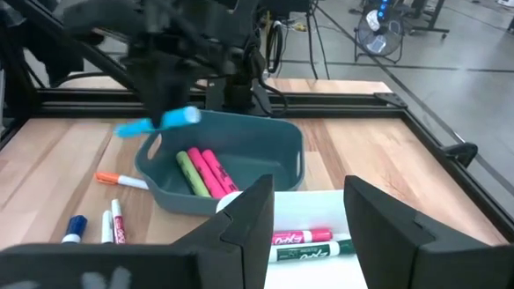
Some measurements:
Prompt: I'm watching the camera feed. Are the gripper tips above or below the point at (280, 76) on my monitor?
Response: below

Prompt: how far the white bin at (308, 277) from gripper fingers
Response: 10.2 in

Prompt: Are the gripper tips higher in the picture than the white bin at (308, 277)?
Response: yes

